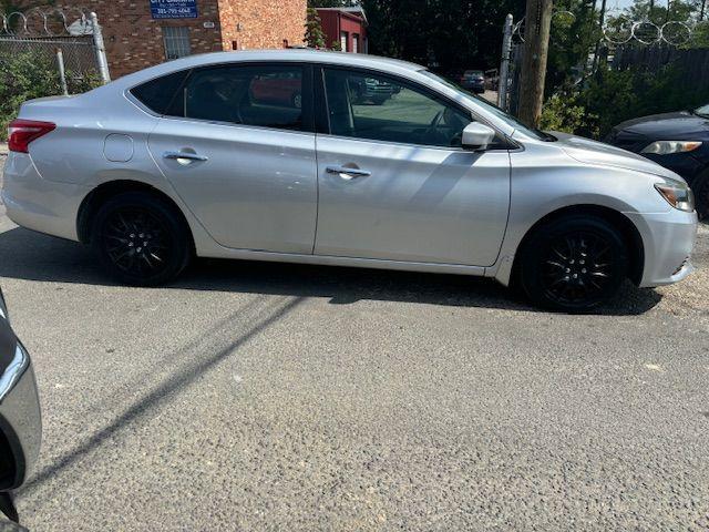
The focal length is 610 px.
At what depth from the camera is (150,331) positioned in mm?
3951

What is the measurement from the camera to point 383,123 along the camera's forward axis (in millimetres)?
4297

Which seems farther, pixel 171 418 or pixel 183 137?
pixel 183 137

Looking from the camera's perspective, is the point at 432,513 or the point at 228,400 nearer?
the point at 432,513

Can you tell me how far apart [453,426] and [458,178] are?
70.0 inches

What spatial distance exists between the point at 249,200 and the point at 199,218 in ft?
1.39

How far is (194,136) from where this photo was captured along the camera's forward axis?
4305mm

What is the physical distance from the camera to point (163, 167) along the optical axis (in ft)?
14.2

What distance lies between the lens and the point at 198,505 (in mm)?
2441

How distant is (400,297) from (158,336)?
5.77ft

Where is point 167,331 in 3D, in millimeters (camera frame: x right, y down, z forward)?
(-1214, 429, 3955)

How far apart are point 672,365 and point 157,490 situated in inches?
117

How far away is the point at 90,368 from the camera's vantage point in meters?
3.48

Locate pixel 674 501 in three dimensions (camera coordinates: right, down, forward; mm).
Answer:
(1318, 971, 2508)

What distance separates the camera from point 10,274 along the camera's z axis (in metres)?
4.96

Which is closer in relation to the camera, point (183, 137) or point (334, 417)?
point (334, 417)

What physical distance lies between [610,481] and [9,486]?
2313 mm

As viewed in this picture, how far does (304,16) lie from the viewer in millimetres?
28359

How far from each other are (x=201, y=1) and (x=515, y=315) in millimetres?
16201

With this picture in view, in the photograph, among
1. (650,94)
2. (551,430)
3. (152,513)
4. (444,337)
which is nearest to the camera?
(152,513)

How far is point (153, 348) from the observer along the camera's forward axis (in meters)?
3.73

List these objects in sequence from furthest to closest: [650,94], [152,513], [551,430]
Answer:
[650,94] → [551,430] → [152,513]

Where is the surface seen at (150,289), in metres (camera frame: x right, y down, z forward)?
(-1.56, 0.18, 4.64)
